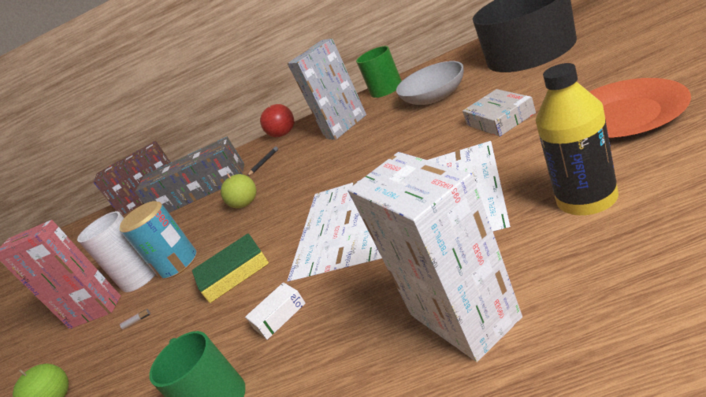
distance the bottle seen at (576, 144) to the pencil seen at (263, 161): 685 millimeters
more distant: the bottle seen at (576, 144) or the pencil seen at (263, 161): the pencil
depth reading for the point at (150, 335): 705 millimeters
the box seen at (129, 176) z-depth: 1124 millimeters
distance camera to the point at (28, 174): 1390 millimeters
